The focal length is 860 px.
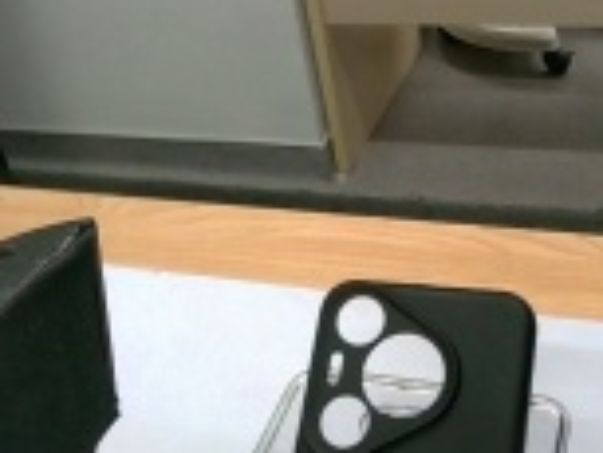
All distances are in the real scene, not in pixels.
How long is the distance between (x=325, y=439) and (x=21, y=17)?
1.694 metres

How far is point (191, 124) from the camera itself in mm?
1816

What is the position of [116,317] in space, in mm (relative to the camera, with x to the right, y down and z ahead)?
(-98, 49, 482)

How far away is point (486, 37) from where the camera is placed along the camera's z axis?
197.8 cm

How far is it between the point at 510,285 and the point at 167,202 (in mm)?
253

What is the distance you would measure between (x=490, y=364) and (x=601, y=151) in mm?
1505

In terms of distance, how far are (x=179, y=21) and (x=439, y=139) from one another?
582 millimetres

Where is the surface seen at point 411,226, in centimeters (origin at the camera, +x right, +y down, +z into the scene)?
(7.1, 0.0, 53.5)

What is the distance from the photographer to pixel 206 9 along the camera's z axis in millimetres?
1628

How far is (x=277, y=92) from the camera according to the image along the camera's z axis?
1.686 meters

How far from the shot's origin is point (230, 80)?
67.33 inches

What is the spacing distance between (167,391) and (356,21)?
123.4 cm

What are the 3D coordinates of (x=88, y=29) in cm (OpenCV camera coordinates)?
(-41.6, -39.4, 175.9)

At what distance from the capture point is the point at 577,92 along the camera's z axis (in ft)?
6.133

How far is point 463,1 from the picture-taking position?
1451 mm

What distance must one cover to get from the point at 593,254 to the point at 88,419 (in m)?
0.428

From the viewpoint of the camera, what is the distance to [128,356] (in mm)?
454

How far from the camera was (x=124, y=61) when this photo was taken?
5.826ft
